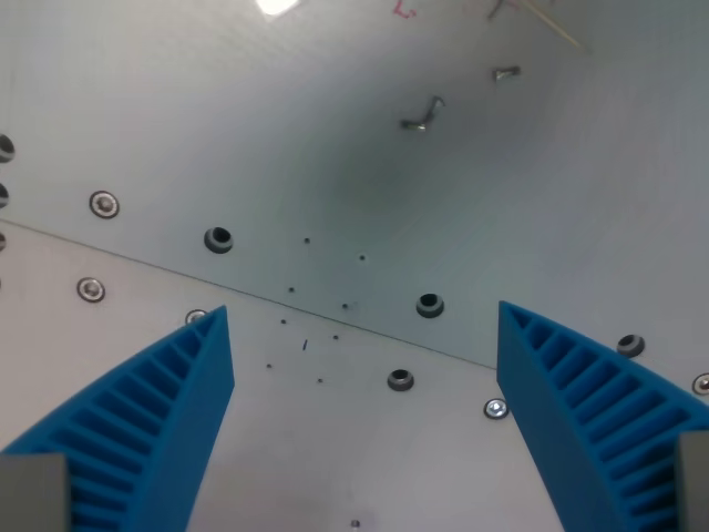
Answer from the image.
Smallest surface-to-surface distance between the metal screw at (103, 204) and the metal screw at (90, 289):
4.3 cm
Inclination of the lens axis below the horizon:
66°
